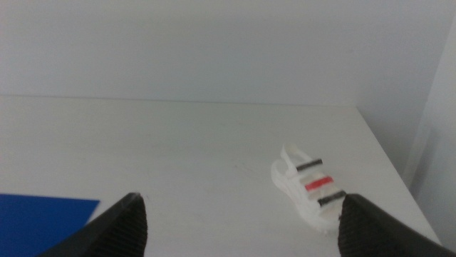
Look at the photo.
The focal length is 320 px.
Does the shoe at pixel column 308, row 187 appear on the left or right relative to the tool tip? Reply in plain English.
Right.
